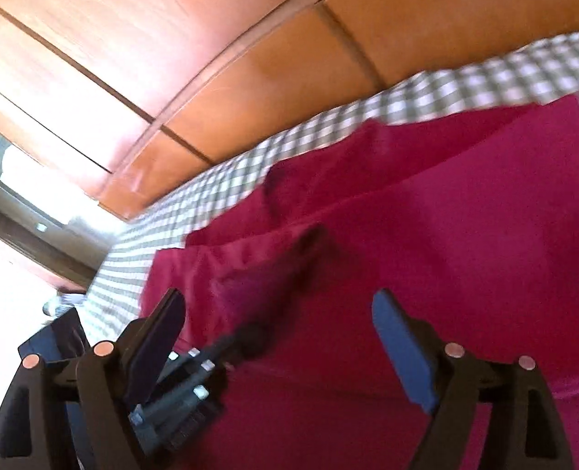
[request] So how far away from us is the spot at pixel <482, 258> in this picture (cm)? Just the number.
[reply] 14.1
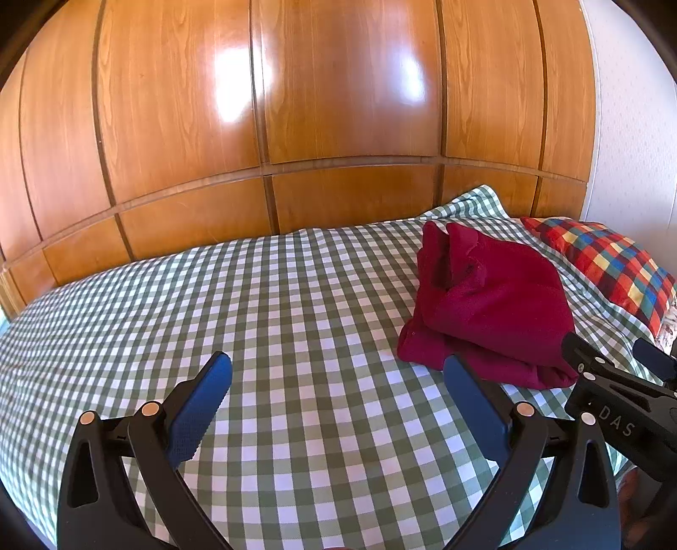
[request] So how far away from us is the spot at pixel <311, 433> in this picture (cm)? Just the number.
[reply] 23.0
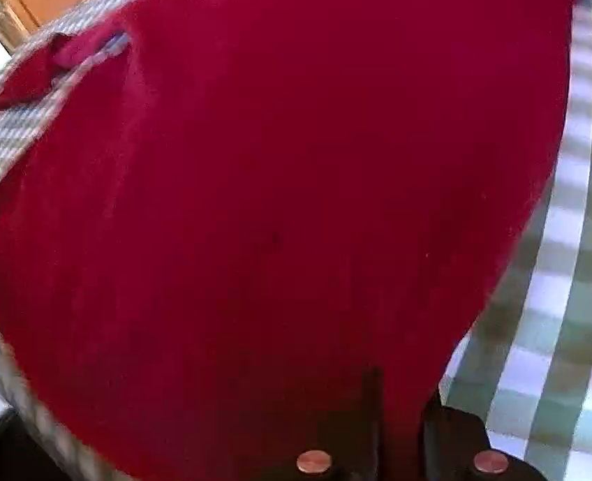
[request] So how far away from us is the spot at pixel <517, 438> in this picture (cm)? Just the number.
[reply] 13.1
